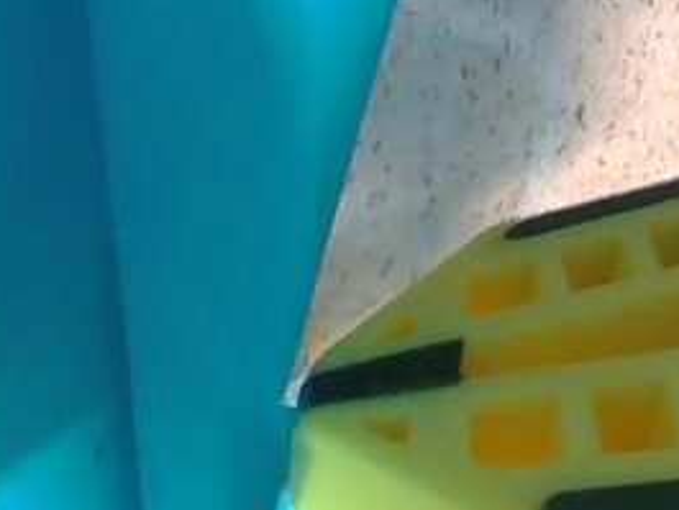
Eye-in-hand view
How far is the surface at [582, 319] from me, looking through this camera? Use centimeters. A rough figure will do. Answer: It's 12 cm away.
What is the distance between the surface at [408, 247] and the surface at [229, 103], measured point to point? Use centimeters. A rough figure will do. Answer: Roughly 5 cm in a straight line.
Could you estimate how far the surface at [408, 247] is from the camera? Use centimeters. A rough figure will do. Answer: 16 cm from the camera.
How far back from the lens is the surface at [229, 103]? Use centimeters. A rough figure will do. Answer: I'd estimate 11 cm.
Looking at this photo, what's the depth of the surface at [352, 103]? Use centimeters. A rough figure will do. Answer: That's 14 cm.
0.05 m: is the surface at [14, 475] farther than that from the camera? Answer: yes
